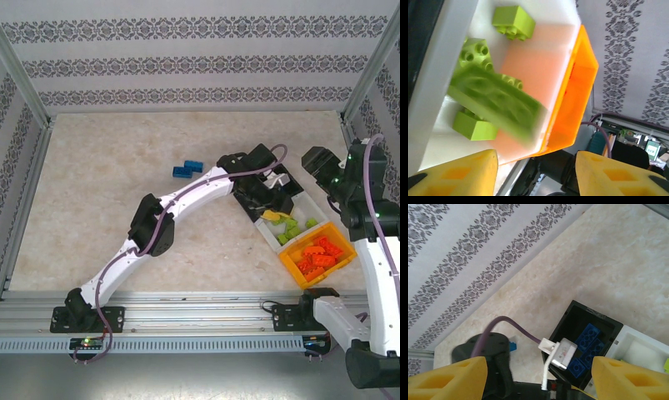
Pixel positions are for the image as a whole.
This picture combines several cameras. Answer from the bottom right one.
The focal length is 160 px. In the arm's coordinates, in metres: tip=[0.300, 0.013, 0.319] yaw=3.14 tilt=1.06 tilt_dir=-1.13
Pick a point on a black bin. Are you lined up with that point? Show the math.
Black bin: at (571, 322)
Spot straight below the gripper: (634, 375)
Error right in the picture ≈ -0.101 m
Error up in the picture ≈ 0.121 m
Picture right, in the arm's axes = (cos(yaw), sin(yaw)) = (cos(3.14), sin(3.14)) = (-1.000, 0.002)
Picture up, in the arm's axes = (-sin(yaw), cos(yaw)) = (-0.002, -1.000)
Move = error right × picture right + error up × picture up = -0.101 × (-1.000, 0.002) + 0.121 × (-0.002, -1.000) = (0.101, -0.121) m
New position = tip + move = (0.300, 0.013) + (0.101, -0.121) = (0.401, -0.108) m
Length of the move = √(0.101² + (-0.121)²) = 0.158 m
Lined up (within 0.02 m)? 0.158 ≥ 0.02, so no
